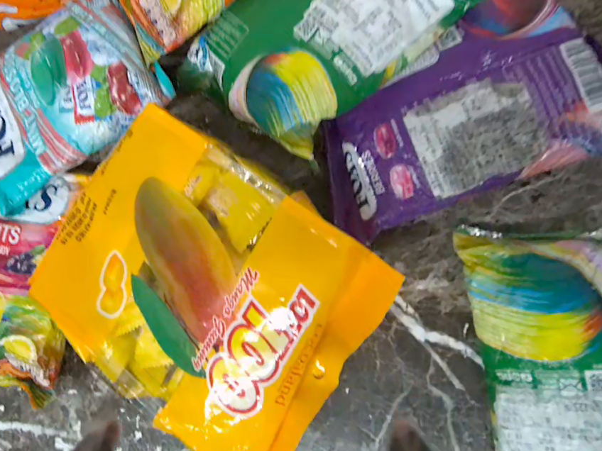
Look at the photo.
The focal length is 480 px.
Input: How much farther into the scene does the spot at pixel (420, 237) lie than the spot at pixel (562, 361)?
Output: 49mm
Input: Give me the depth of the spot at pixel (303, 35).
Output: 259mm
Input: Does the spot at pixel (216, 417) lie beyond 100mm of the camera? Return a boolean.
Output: true
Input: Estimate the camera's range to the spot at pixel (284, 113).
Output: 248mm
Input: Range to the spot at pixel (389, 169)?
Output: 266mm
